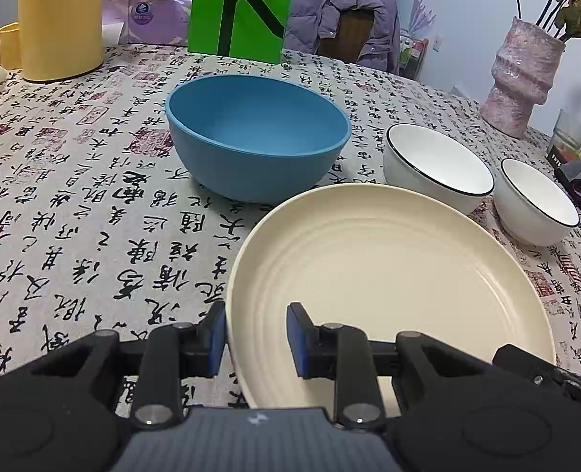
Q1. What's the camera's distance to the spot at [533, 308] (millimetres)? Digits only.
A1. 194

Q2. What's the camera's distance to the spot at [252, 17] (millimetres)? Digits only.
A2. 541

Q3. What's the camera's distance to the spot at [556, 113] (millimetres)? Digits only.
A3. 822

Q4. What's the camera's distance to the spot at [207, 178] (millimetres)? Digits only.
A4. 254

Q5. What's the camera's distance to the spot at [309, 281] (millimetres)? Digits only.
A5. 187

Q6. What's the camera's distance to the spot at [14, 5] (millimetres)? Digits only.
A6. 1942

